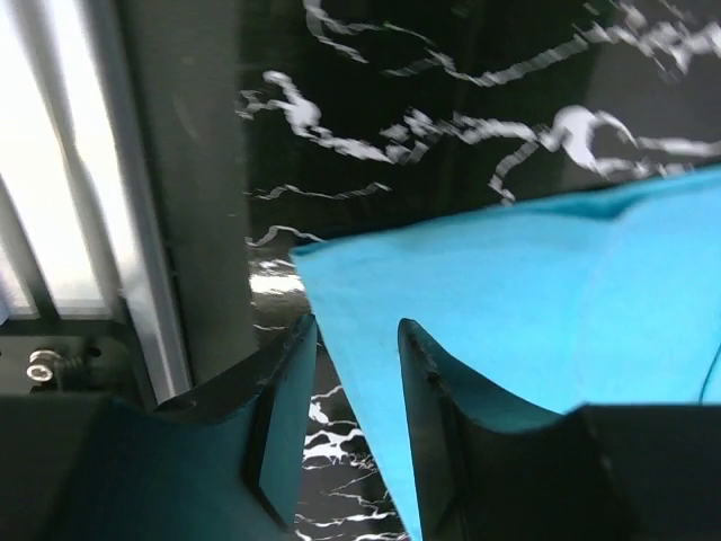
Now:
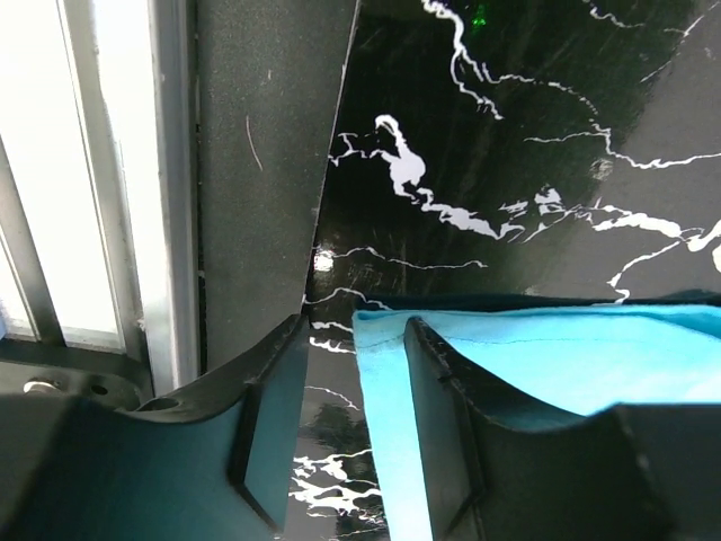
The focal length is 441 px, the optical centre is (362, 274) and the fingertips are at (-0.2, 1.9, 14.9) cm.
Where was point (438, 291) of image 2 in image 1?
[356, 217]
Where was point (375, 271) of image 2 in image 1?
[301, 206]
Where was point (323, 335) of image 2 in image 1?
[272, 273]
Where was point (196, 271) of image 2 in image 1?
[162, 241]
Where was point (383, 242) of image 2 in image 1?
[300, 180]
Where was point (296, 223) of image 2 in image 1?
[229, 176]
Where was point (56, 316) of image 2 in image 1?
[50, 294]
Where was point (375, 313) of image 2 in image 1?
[310, 247]
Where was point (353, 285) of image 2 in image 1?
[285, 222]
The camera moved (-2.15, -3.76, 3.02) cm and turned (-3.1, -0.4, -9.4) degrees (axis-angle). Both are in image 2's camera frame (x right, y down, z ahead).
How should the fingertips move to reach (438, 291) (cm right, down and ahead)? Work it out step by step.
In image 1: (356, 217)
Lens distortion: small
Corrected for the turn = (356, 217) rotated by (3.1, 0.4, 9.4) degrees = (370, 193)
Shift in y = 193 - 291 = -98 px
Pixels from centre = 193 - 274 = -81 px
Depth = (focal length * move down - pixels from centre * move ahead) / shift = (441 * (-3.76) - (-81) * 3.02) / (-98) = (-1658.16 - (-244.62)) / (-98) = -1413.54 / (-98) = 14.4 cm
Right of the camera = (x - centre x) * depth / focal length = (438 - 362) * 14.4 / 441 = 2.5 cm
Down from the camera = (y - centre y) * depth / focal length = (291 - 274) * 14.4 / 441 = 0.6 cm
Offset = (right, down, depth) - fingertips = (2.5, 0.6, 14.4) - (-0.2, 1.9, 14.9) = (2.7, -1.3, -0.5) cm
Between the fingers? maybe
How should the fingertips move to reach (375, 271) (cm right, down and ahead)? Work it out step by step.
In image 1: (301, 206)
Lens distortion: small
Corrected for the turn = (301, 206) rotated by (3.1, 0.4, 9.4) degrees = (318, 173)
Shift in y = 173 - 271 = -98 px
Pixels from centre = 173 - 274 = -101 px
Depth = (focal length * move down - pixels from centre * move ahead) / shift = (441 * (-3.76) - (-101) * 3.02) / (-98) = (-1658.16 - (-305.02)) / (-98) = -1353.14 / (-98) = 13.8 cm
Right of the camera = (x - centre x) * depth / focal length = (375 - 362) * 13.8 / 441 = 0.4 cm
Down from the camera = (y - centre y) * depth / focal length = (271 - 274) * 13.8 / 441 = -0.1 cm
Offset = (right, down, depth) - fingertips = (0.4, -0.1, 13.8) - (-0.2, 1.9, 14.9) = (0.6, -2.0, -1.1) cm
Between the fingers? no
